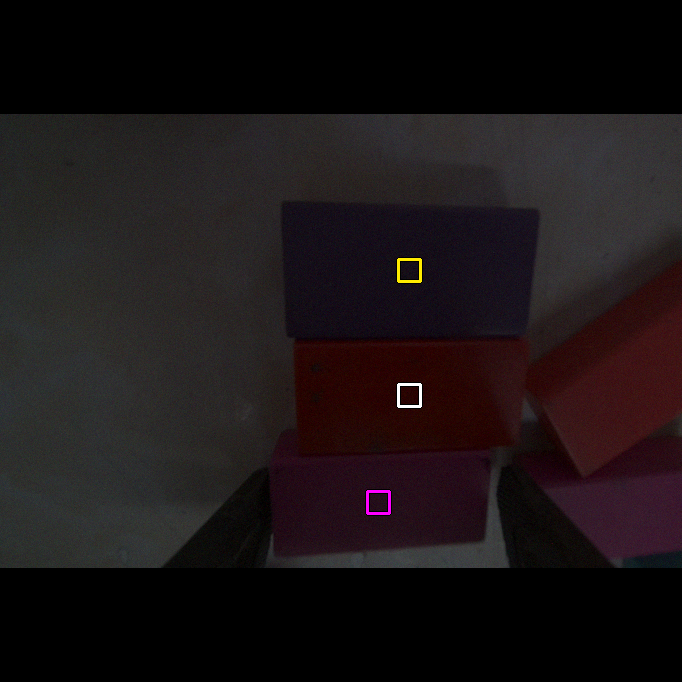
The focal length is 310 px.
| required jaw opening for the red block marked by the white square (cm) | 2.9 |
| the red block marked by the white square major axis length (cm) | 5.9 |
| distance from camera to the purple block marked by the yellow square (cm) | 7.4 |
